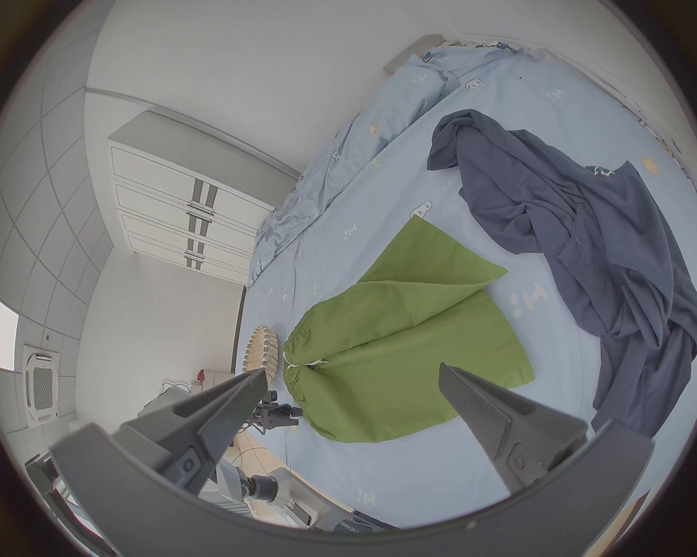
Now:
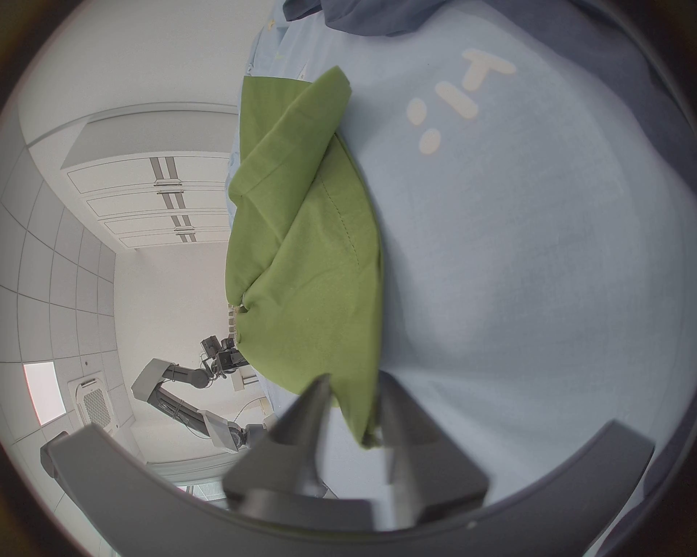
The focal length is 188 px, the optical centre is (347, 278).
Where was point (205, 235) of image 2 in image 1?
[211, 267]
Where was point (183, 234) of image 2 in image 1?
[191, 259]
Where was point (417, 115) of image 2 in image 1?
[513, 302]
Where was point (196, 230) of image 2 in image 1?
[205, 260]
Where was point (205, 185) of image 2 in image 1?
[235, 225]
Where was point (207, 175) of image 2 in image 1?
[241, 217]
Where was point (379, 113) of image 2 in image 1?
[496, 291]
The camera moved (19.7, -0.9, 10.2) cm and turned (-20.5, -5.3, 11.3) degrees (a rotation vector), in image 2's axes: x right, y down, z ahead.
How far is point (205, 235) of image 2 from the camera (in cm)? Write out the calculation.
Same point in image 1: (211, 267)
Lens distortion: too large to triangulate
Estimated depth ≈ 196.2 cm
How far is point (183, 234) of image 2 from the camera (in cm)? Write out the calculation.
Same point in image 1: (191, 259)
Lens distortion: too large to triangulate
Estimated depth ≈ 176.5 cm
